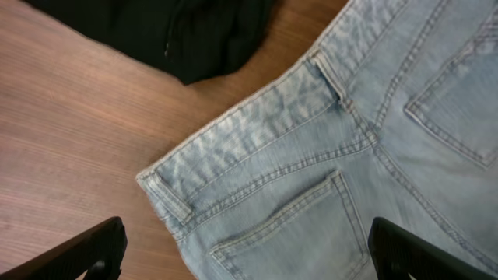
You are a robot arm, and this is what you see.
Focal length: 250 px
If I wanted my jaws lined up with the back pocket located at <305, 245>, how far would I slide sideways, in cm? 5 cm right
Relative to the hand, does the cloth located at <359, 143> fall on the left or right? right
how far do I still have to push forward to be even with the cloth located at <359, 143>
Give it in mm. ~131 mm
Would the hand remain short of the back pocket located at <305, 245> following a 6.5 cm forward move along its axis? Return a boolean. true
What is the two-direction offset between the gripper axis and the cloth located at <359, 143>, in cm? 10 cm right, 3 cm down
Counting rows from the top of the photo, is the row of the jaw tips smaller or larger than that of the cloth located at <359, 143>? larger
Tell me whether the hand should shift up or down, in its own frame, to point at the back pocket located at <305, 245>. down
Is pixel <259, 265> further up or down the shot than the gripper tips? down
